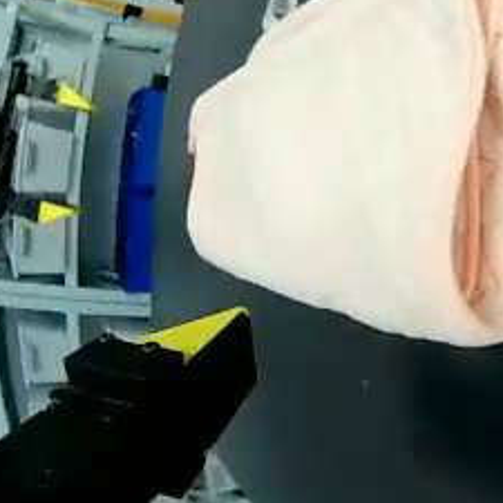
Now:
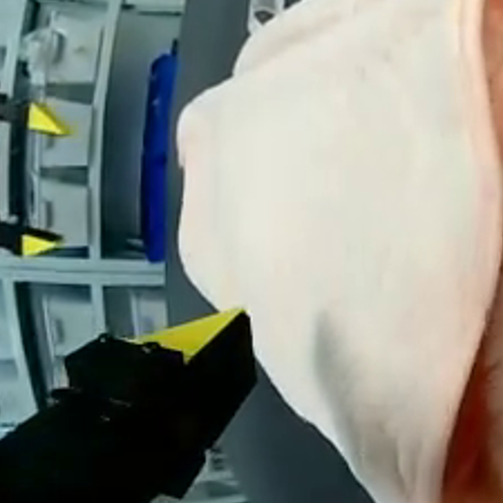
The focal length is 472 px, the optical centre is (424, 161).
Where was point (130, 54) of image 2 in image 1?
[109, 89]
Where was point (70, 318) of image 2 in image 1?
[45, 345]
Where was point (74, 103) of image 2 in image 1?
[56, 130]
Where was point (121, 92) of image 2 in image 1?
[99, 126]
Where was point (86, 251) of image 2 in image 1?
[62, 278]
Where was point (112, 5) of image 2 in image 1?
[96, 37]
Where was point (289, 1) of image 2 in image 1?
[302, 0]
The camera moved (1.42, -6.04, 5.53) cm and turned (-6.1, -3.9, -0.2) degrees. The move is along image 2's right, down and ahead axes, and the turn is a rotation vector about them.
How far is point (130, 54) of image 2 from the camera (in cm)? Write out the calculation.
Match in image 1: (109, 89)
Lens distortion: too large to triangulate
Depth by eye ≈ 186.2 cm
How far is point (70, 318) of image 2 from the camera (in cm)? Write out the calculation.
Match in image 1: (45, 345)
Lens distortion: too large to triangulate
Depth by eye ≈ 148.4 cm
